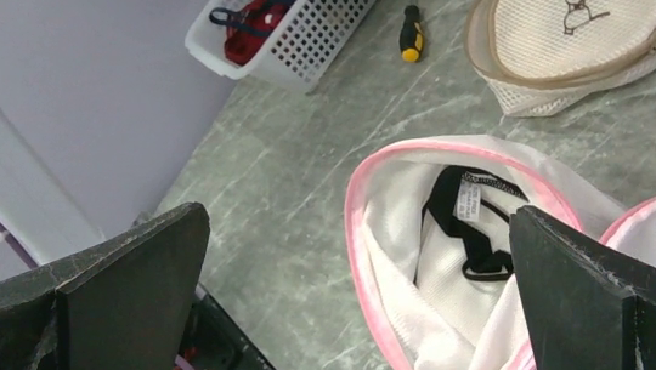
In this image, which is closer: point (231, 301) or point (402, 169)?
Point (402, 169)
What depth would a depth sensor at the camera report for point (171, 117)?
0.839 metres
how far apart point (213, 114) and point (314, 271)
0.433 metres
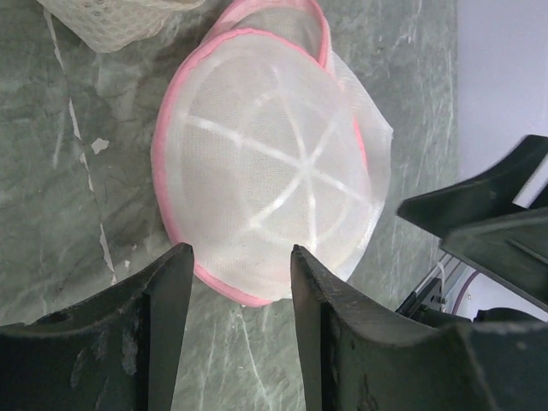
In this image, which is closer: point (256, 46) or point (506, 296)?
Point (256, 46)
What depth would a depth sensor at the camera report for point (118, 284)?
0.097 metres
how far apart point (256, 46) and point (175, 84)
0.055 metres
